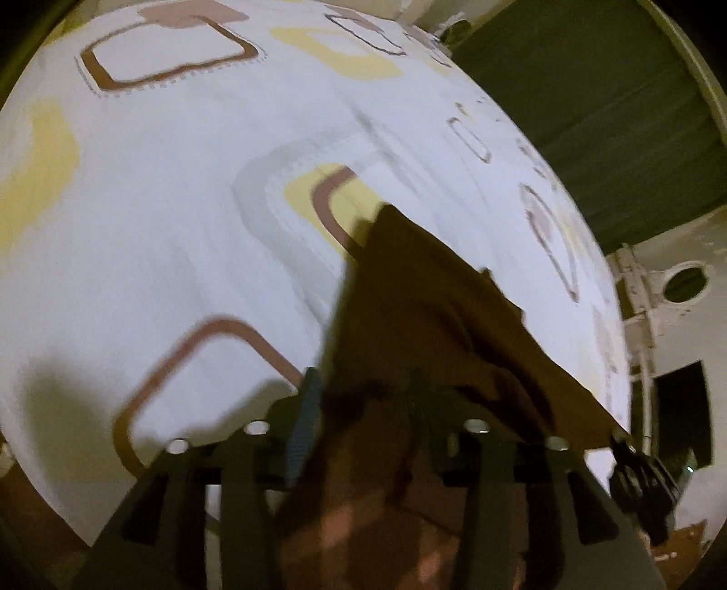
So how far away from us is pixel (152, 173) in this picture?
11.9 cm.
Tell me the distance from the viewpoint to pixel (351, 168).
21.2 cm.
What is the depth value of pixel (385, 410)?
14.6 cm.
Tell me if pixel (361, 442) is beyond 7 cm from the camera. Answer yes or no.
Yes.
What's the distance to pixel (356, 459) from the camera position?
12.7 cm.
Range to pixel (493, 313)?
22.1 cm.
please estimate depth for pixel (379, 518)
11.8 cm.
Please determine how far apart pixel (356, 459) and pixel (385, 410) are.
3.2 cm.
